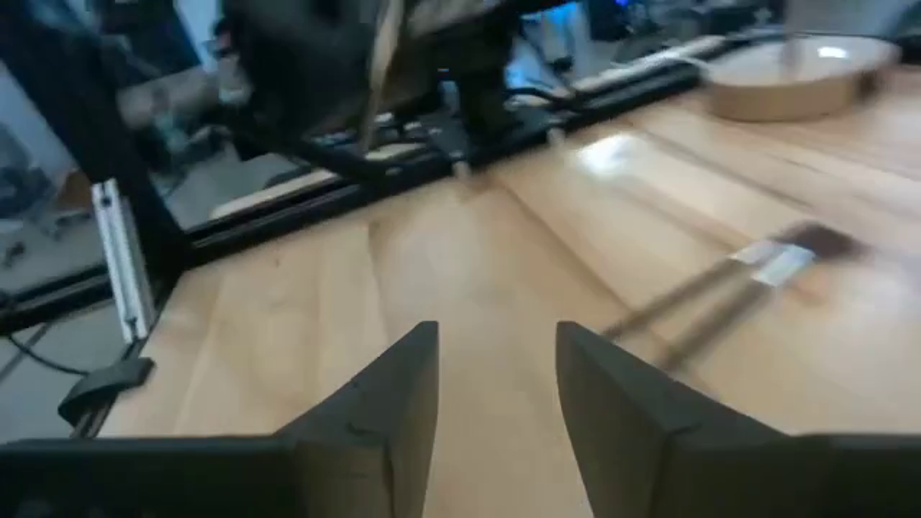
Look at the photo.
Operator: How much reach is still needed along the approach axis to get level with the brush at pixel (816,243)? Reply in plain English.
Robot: Looks like 6.0 inches.
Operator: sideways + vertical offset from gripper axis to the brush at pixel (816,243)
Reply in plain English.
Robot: You'd move 7.6 inches to the right and 1.1 inches down.
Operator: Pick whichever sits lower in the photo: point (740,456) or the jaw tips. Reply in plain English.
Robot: Point (740,456) is lower in the photo.
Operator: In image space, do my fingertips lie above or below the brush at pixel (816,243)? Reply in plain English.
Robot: In the photo, the fingertips are below the brush at pixel (816,243).
